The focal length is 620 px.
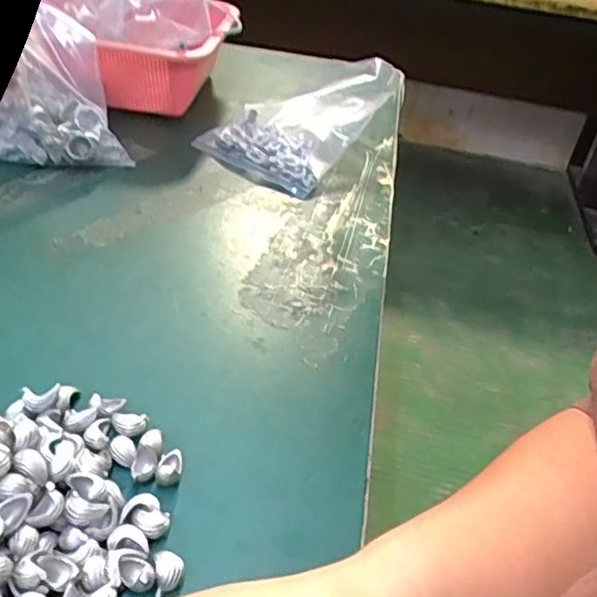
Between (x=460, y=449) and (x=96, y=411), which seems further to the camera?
(x=460, y=449)

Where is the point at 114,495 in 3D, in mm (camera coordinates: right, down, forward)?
(-88, 95, 299)

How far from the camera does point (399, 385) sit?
1.400 metres

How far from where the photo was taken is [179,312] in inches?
16.82

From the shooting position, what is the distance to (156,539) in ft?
0.962

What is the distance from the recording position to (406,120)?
7.080 ft

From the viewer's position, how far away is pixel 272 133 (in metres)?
0.606

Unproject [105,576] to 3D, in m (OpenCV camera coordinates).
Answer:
(-0.084, 0.120, 0.270)

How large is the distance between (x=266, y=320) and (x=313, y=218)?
141mm

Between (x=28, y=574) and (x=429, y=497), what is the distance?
1.041 m

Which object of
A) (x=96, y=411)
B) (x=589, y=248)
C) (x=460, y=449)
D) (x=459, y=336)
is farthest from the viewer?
(x=589, y=248)

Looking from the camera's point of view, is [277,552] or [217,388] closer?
[277,552]

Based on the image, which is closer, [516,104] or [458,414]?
[458,414]

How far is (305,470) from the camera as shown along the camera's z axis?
33.6cm

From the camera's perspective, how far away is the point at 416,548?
8.65 inches

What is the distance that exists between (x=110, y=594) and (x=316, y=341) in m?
0.202

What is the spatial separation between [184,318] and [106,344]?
0.183 feet

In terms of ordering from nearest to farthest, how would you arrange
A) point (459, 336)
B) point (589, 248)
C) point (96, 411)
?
1. point (96, 411)
2. point (459, 336)
3. point (589, 248)

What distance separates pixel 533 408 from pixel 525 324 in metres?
0.319

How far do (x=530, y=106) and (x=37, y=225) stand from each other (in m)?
1.945

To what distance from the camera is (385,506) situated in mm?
1159

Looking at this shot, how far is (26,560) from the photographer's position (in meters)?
0.262

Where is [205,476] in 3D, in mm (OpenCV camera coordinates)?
(-49, 93, 326)
